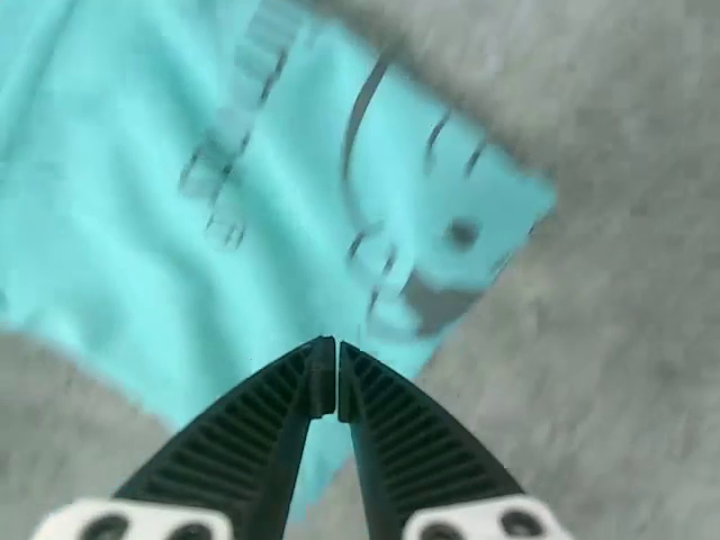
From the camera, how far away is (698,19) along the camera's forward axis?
159 millimetres

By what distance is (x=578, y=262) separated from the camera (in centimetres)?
19.0

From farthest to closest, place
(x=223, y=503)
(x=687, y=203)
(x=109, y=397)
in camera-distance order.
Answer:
(x=109, y=397), (x=687, y=203), (x=223, y=503)

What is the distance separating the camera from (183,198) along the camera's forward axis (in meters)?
0.179

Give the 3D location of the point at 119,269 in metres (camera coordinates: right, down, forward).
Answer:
(-0.094, 0.000, 0.190)

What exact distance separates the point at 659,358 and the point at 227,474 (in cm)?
18.6

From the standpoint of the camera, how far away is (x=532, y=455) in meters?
0.226

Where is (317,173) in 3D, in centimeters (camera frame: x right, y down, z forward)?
(-1.9, -3.4, 17.6)

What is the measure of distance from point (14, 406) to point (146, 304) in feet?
0.269

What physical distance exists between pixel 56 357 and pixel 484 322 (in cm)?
17.2

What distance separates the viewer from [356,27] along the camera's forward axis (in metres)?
0.160

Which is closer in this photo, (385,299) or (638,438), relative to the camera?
(385,299)

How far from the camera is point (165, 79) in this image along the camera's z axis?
165 mm

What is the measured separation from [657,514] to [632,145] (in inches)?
7.01

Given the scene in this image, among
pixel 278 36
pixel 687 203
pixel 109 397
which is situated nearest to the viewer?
pixel 278 36

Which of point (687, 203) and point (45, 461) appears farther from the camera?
point (45, 461)

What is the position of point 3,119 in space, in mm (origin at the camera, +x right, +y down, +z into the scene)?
(-122, -50, 169)

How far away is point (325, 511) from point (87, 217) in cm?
16.5

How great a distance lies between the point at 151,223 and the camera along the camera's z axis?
183 millimetres

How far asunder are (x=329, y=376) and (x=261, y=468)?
0.120 ft

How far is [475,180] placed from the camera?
0.177m

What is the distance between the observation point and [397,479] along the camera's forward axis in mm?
86

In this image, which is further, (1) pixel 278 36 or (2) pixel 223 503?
(1) pixel 278 36
